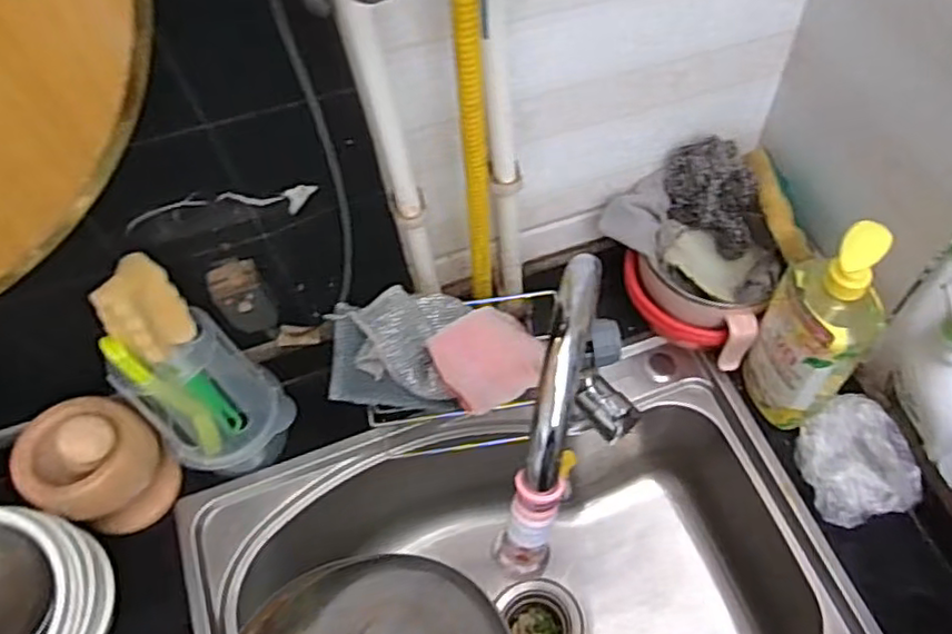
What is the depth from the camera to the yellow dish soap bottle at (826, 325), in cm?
66.7
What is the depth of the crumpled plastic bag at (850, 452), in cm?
71.8
